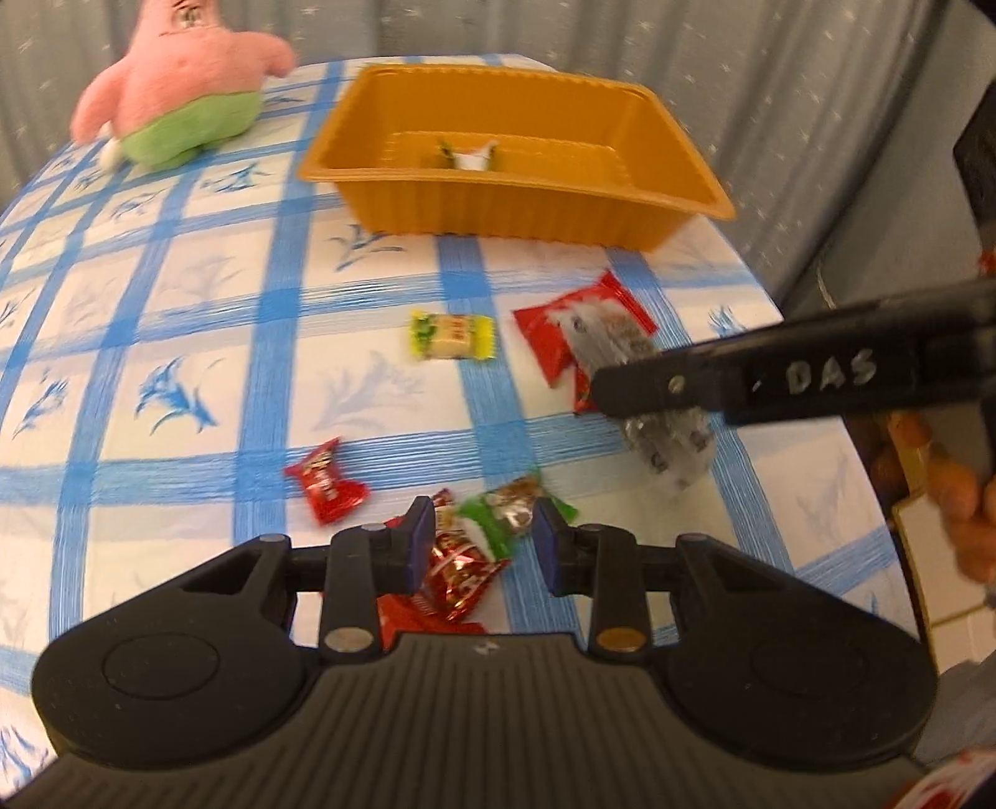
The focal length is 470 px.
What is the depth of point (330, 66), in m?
0.54
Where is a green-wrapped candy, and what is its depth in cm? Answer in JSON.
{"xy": [505, 508], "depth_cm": 18.8}
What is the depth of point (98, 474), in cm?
18.5
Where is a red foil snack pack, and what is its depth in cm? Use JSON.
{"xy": [461, 573], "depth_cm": 17.1}
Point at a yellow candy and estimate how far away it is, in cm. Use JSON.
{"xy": [452, 336], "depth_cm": 24.0}
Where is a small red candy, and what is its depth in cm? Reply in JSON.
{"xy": [324, 489], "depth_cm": 18.1}
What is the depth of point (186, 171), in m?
0.35
